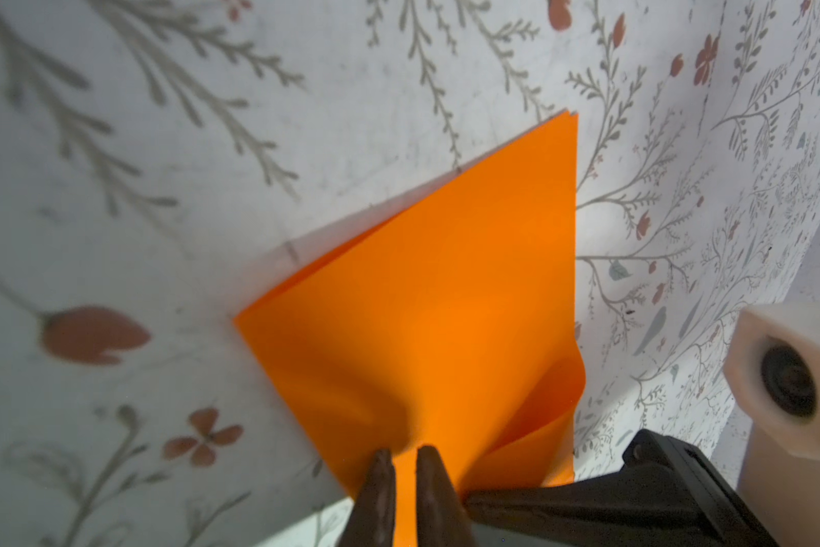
The lateral and vertical move bringing the gripper in line with the thin bright orange paper sheet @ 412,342 is 0.002 m right and 0.034 m up.
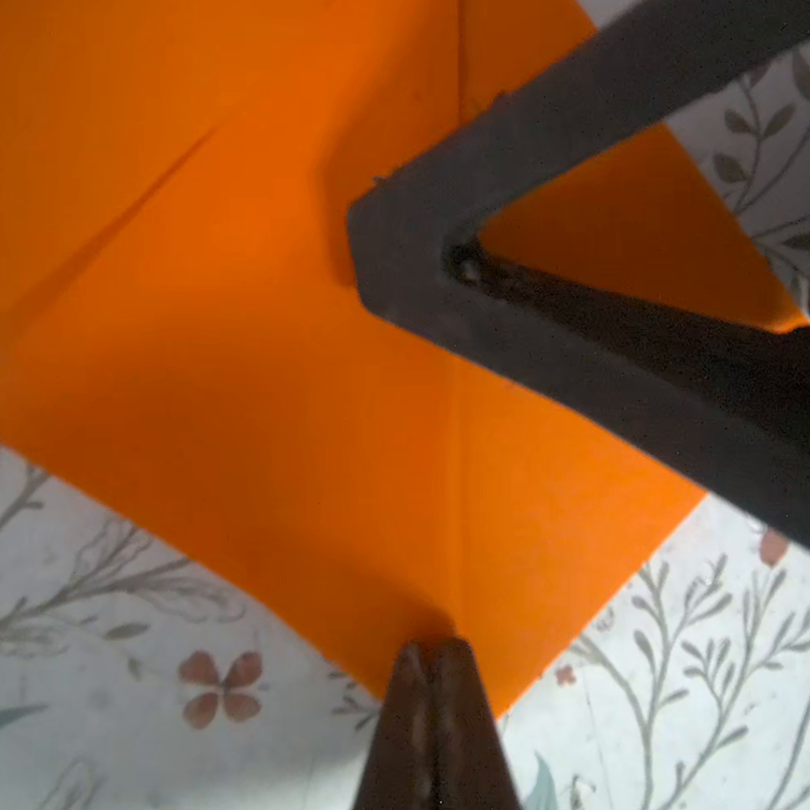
The lateral and vertical move bringing the gripper in line with the thin bright orange paper sheet @ 412,502 is 0.004 m left and 0.026 m up.
